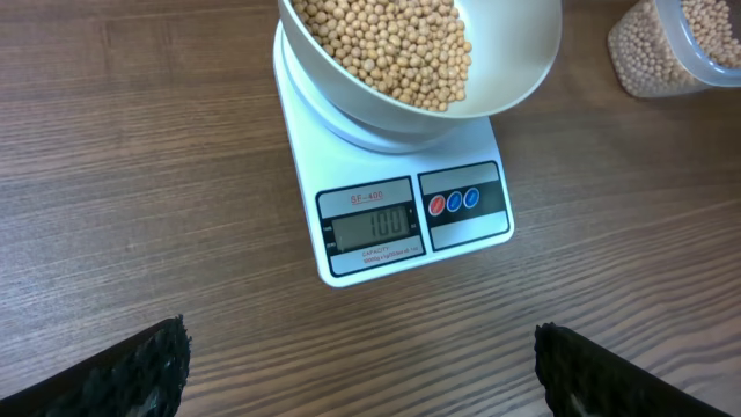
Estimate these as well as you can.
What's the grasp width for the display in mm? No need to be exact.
20 mm
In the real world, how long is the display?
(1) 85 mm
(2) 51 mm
2
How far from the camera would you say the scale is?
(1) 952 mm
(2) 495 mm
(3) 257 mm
3
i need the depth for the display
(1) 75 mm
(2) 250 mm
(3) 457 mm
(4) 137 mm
2
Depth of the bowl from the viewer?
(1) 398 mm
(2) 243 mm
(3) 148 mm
2
